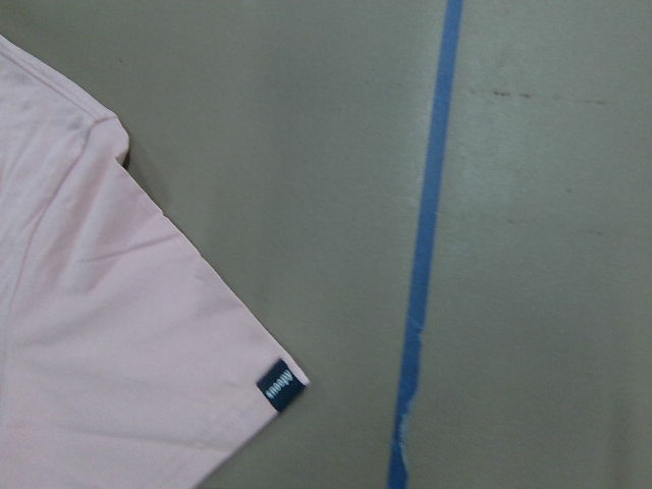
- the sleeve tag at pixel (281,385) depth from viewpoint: 0.255 meters.
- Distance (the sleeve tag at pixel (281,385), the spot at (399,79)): 0.197 meters.
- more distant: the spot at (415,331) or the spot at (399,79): The spot at (399,79).
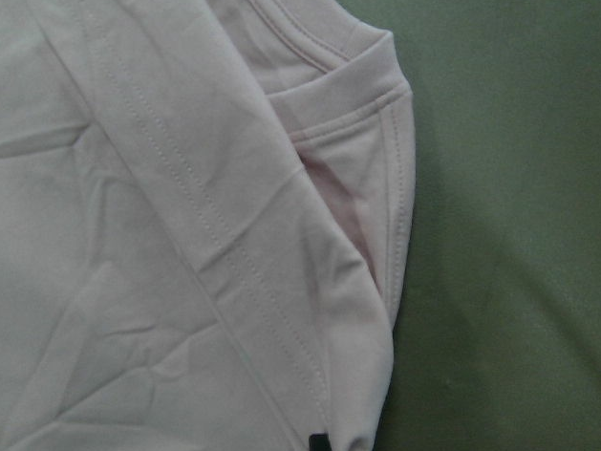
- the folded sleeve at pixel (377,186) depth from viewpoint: 0.161 meters.
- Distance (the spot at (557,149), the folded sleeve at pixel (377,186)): 0.065 meters.
